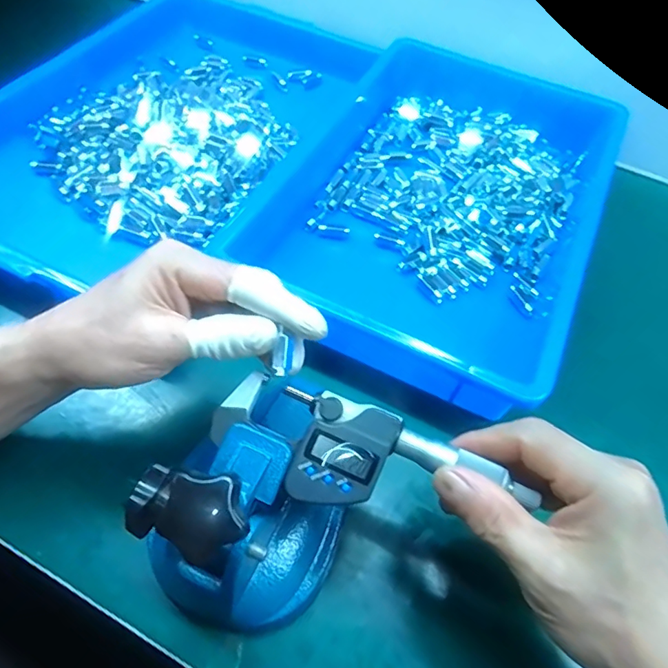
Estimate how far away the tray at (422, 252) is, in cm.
46.7
